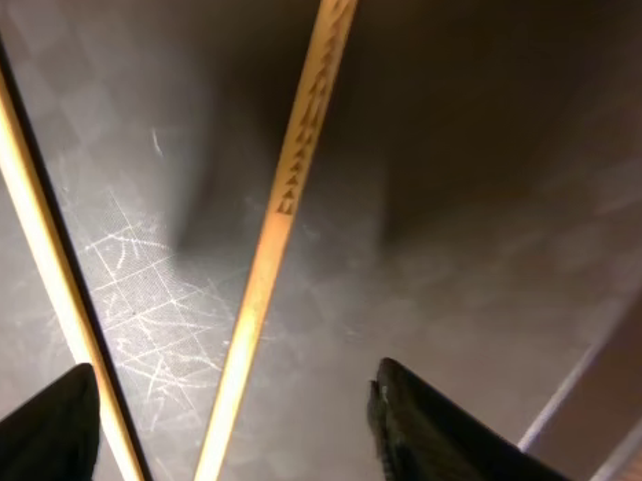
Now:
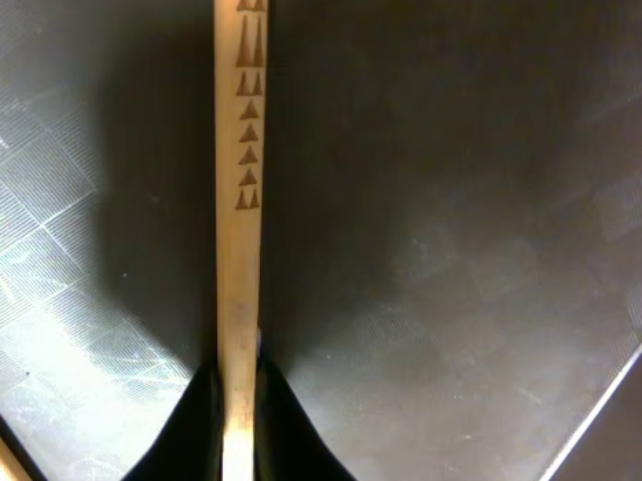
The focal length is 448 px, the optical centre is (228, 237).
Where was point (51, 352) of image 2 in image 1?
[154, 300]
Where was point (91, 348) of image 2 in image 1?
[183, 301]
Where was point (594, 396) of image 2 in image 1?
[549, 399]
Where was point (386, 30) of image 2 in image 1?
[416, 113]
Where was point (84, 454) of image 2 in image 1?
[158, 385]
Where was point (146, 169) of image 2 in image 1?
[247, 181]
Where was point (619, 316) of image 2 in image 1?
[569, 335]
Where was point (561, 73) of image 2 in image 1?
[530, 154]
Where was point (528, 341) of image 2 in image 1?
[499, 345]
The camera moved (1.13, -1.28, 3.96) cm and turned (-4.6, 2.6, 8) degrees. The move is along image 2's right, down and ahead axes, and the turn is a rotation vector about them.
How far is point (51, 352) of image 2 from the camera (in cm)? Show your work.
Same point in image 1: (154, 300)
Lens distortion: small
With the camera's turn undone = (154, 300) rotated by (4.6, -2.6, -8) degrees = (141, 275)
Parallax in x = 141 − 51 = 90 px
Pixels from centre = 141 − 228 = -87 px
Depth = (focal length × move right − pixels from centre × move ahead) ÷ parallax = (448 × 1.13 − (-87) × 3.96) ÷ 90 = (506.24 − (-344.52)) ÷ 90 = 850.76 ÷ 90 = 9.5 cm
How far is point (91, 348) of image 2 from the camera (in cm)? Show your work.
Same point in image 1: (183, 301)
Lens distortion: small
With the camera's turn undone = (183, 301) rotated by (4.6, -2.6, -8) degrees = (170, 272)
Parallax in x = 170 − 91 = 79 px
Pixels from centre = 170 − 228 = -58 px
Depth = (focal length × move right − pixels from centre × move ahead) ÷ parallax = (448 × 1.13 − (-58) × 3.96) ÷ 79 = (506.24 − (-229.68)) ÷ 79 = 735.92 ÷ 79 = 9.3 cm
